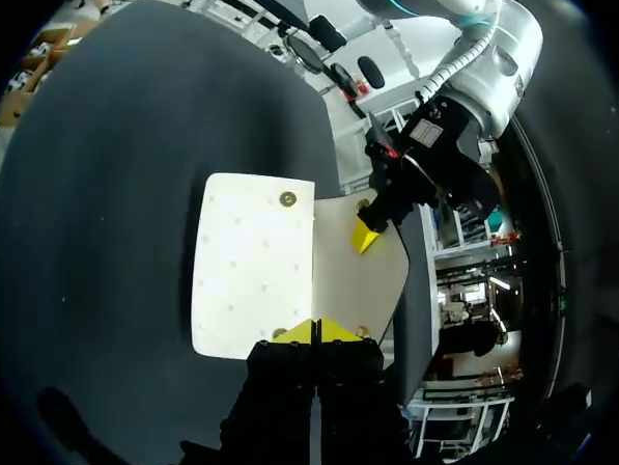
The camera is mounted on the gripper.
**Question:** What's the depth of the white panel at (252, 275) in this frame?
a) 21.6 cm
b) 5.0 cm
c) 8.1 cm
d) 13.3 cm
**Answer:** a

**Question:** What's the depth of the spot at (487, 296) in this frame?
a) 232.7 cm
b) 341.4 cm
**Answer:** b

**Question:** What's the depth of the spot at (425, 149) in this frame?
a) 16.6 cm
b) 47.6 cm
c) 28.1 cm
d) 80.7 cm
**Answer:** a

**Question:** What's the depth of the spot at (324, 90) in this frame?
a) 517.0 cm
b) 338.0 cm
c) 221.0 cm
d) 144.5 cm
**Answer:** d

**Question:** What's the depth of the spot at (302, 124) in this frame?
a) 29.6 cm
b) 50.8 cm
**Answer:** b

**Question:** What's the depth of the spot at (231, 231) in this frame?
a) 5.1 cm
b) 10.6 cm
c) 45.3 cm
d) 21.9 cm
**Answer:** d

